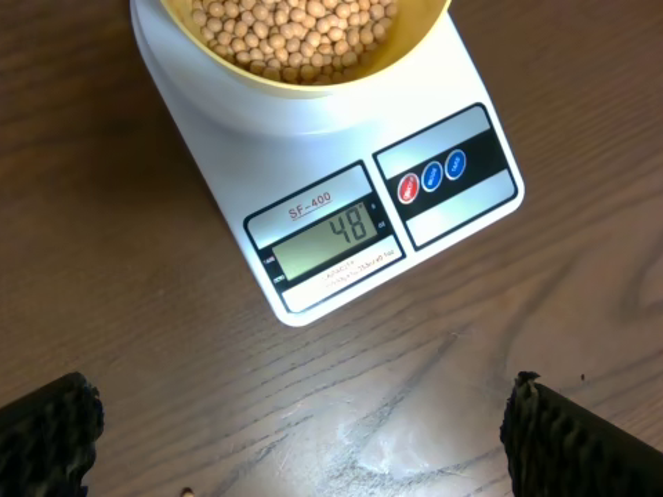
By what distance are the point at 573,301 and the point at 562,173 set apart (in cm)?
7.6

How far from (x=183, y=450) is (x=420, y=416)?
0.423ft

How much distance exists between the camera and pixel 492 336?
260 millimetres

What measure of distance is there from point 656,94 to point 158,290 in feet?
1.044

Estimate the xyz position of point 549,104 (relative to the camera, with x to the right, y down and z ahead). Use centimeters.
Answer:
(12.9, -8.6, 27.1)

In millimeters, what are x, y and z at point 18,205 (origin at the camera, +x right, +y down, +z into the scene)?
(-157, -22, 216)

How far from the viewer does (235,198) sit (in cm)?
21.4

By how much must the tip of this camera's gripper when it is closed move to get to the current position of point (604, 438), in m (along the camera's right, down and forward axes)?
(0.050, -0.003, -0.021)

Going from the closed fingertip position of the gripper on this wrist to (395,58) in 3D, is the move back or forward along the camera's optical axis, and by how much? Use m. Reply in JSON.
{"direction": "forward", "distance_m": 0.080}

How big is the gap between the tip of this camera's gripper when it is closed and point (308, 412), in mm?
155

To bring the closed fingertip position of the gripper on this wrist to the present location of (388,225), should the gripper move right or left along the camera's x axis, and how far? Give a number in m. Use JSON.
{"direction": "right", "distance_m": 0.035}

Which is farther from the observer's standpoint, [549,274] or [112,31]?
[549,274]

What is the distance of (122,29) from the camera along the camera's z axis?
0.747 feet

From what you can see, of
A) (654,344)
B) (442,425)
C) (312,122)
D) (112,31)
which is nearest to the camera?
(312,122)

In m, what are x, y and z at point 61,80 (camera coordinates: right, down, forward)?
(-0.138, -0.086, 0.221)

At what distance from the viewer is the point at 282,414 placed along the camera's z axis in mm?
237

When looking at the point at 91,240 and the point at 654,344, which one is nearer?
the point at 91,240

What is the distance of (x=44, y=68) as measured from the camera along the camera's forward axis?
8.66 inches

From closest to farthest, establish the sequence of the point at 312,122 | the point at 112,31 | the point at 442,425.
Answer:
1. the point at 312,122
2. the point at 112,31
3. the point at 442,425

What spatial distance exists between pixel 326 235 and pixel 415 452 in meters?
0.131

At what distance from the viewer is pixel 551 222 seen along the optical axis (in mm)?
269

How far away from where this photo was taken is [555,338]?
26.8cm

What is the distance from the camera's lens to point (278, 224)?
219 mm

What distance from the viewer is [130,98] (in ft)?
0.746

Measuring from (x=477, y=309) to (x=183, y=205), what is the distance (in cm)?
17.2

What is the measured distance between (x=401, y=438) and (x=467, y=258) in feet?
0.350

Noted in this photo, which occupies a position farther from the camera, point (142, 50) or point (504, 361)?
point (504, 361)
